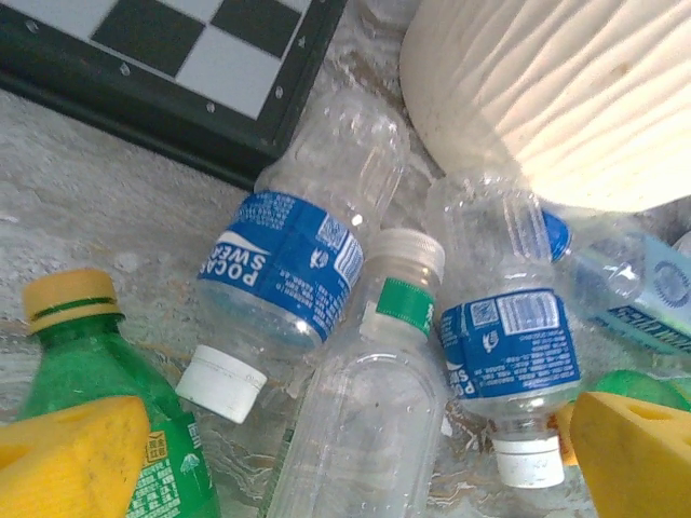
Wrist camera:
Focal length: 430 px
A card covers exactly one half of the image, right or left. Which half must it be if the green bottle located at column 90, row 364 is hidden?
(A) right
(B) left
(B)
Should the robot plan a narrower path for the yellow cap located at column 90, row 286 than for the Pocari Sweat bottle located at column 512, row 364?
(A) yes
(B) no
(A)
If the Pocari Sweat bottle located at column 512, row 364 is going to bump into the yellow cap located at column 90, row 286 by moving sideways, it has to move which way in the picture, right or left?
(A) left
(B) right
(A)
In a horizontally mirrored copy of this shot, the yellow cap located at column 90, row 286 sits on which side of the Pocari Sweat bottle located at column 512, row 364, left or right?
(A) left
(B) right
(B)
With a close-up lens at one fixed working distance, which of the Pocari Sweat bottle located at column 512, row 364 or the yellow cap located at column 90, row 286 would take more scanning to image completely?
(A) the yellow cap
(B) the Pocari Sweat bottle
(B)
